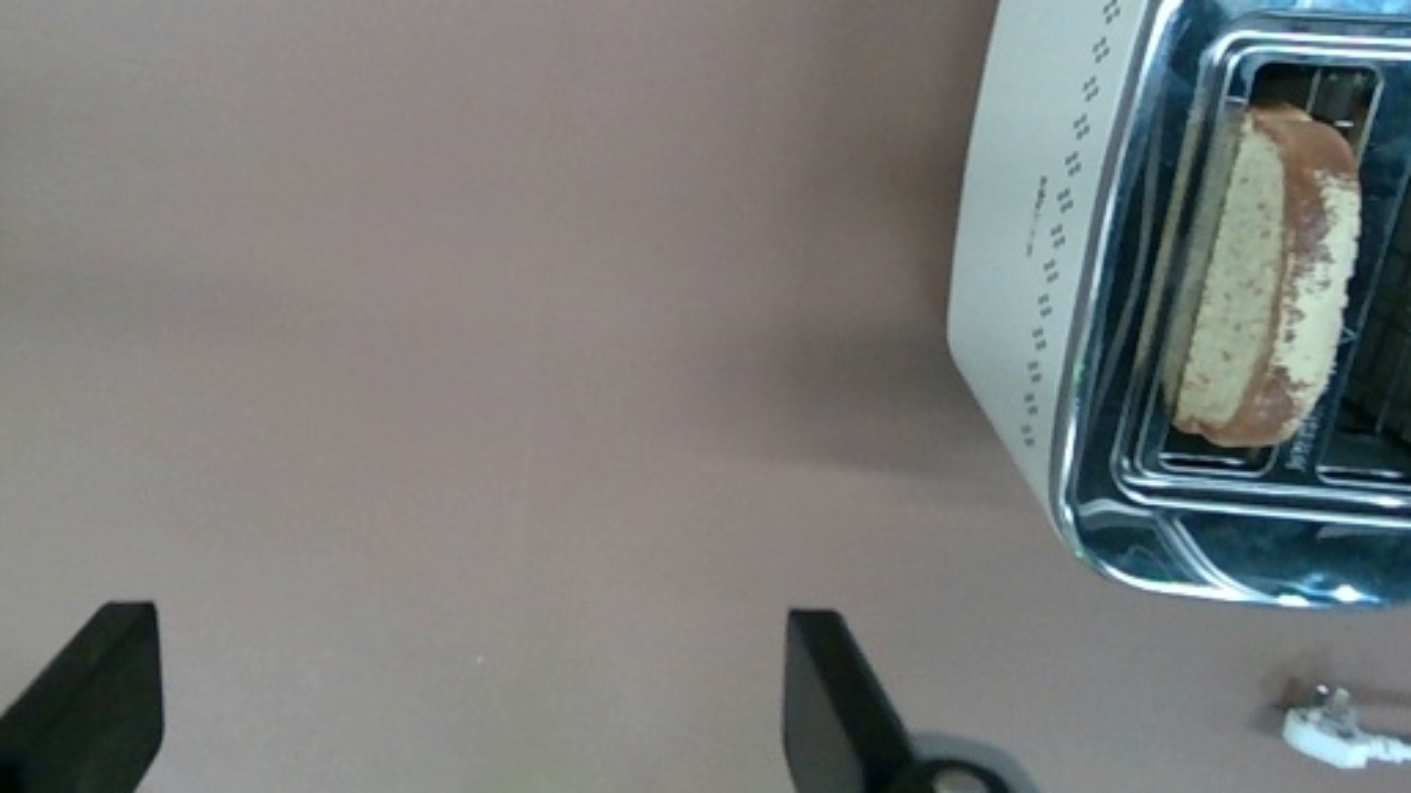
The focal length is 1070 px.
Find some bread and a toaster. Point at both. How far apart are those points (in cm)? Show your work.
Bread: pixel (1269, 275), depth ≈ 31.1 cm
Toaster: pixel (1170, 1), depth ≈ 32.0 cm
Difference across the image ≈ 8.7 cm
Depth difference = 32.0 - 31.1 = 0.9 cm
Total distance = √(difference across the image² + depth difference²) = √(8.7² + 0.9²) = 8.7 cm
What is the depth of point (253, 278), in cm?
57.3
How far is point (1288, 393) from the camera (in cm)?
31.0
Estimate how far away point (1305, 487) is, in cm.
36.4
